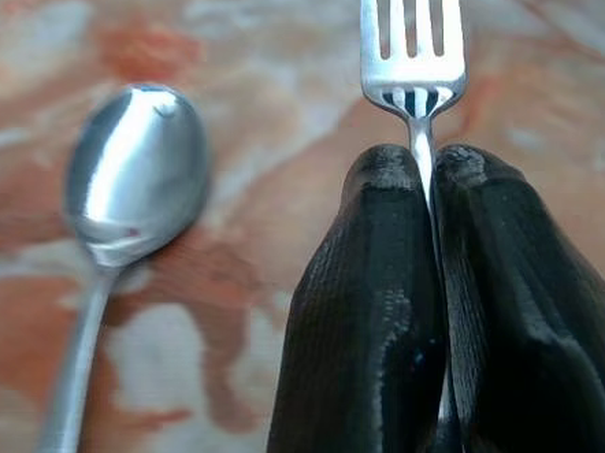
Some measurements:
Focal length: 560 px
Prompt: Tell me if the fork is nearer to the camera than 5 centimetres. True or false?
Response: False.

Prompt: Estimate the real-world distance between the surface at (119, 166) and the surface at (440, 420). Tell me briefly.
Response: The 3D distance between the surface at (119, 166) and the surface at (440, 420) comes to 11.9 centimetres.

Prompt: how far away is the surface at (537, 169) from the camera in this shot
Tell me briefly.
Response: The surface at (537, 169) has a depth from the camera of 18.7 centimetres.

